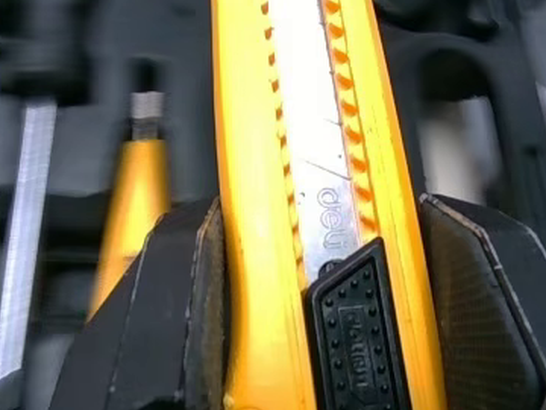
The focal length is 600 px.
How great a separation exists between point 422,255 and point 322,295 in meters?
0.02

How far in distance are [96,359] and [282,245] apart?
0.116ft

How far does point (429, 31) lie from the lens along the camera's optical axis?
0.662 ft

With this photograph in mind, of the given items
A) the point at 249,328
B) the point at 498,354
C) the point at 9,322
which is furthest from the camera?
the point at 9,322

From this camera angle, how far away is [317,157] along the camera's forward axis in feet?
0.32

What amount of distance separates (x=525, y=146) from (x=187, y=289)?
0.14 m

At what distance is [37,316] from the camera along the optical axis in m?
0.12

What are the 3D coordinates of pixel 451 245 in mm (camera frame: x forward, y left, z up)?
(80, -24, -5)

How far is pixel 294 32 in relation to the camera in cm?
11.0

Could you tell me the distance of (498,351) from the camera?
6.3 cm

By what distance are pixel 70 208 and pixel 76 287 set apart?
0.02 meters

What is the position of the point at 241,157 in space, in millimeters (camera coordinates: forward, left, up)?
(97, 5, 7)

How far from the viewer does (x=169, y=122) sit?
0.15m

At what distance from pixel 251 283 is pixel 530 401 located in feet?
0.14

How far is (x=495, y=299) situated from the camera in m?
0.07

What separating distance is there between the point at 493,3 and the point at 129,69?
123 mm

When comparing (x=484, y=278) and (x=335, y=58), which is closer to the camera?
(x=484, y=278)

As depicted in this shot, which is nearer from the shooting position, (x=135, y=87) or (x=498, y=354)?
(x=498, y=354)

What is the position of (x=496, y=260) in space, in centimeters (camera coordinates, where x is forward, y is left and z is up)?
(6.9, -2.6, -0.7)

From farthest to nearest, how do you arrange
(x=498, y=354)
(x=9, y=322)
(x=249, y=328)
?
(x=9, y=322) > (x=249, y=328) > (x=498, y=354)

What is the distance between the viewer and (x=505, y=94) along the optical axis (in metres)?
0.18

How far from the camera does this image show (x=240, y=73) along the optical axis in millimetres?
104

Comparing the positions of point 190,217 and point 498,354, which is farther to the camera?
point 190,217
